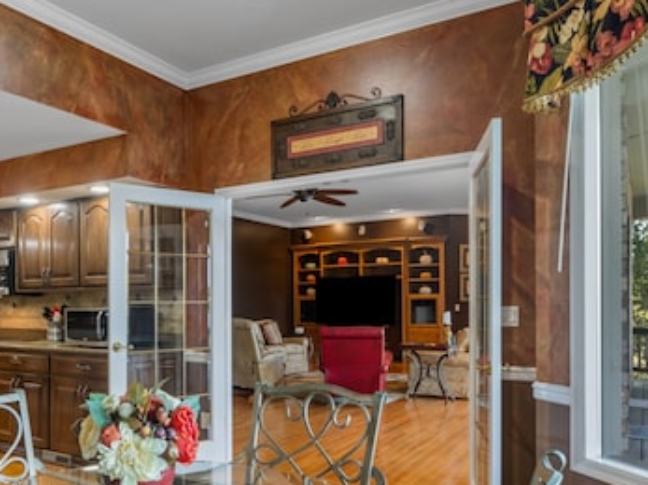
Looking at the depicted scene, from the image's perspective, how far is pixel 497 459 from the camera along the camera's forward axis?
2923 millimetres

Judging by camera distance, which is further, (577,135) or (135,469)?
(577,135)

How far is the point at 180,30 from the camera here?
3766 millimetres

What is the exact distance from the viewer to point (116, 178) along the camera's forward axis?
409 cm

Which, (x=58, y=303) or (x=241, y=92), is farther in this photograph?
(x=58, y=303)

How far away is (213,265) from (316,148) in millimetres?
1123

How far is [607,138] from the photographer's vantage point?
2.94 m

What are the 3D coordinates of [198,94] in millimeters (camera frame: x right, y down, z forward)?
(-957, -1106, 4568)

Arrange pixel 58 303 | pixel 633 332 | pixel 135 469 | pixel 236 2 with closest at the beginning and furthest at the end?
pixel 135 469 → pixel 633 332 → pixel 236 2 → pixel 58 303

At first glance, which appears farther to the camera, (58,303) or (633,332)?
(58,303)

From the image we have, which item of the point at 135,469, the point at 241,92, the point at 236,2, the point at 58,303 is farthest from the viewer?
the point at 58,303

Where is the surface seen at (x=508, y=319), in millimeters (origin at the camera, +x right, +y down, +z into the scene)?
(947, 421, 3368)

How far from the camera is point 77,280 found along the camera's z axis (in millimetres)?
4926

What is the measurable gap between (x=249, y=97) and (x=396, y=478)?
290cm

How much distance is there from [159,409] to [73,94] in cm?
273

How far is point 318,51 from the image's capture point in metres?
4.09

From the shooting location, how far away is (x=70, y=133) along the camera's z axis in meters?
4.04

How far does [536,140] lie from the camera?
3.19 meters

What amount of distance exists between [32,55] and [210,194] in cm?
153

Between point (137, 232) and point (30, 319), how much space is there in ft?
7.82

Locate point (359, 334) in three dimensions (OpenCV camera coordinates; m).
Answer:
(0.39, 1.12, 7.35)

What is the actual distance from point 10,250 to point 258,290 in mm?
5205

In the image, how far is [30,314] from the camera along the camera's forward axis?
18.5ft
